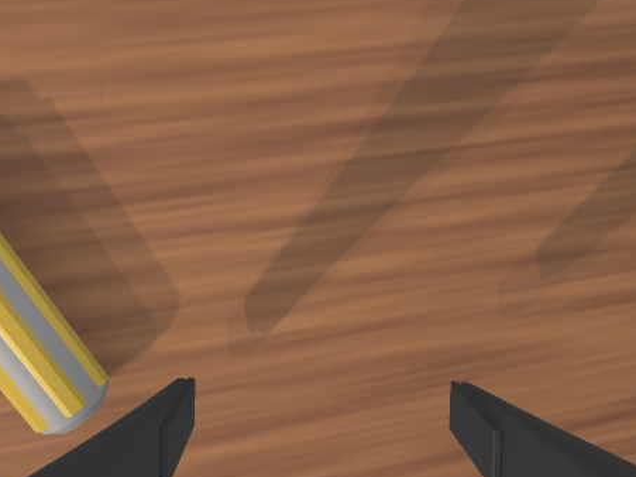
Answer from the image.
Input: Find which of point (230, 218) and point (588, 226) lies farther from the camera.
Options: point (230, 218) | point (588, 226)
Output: point (588, 226)
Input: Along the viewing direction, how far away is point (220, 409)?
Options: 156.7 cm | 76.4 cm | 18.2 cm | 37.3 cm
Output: 18.2 cm
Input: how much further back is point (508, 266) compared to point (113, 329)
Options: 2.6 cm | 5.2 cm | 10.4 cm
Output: 2.6 cm
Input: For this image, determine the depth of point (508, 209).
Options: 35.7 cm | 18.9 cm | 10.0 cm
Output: 18.9 cm
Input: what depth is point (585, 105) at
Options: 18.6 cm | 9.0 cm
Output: 18.6 cm
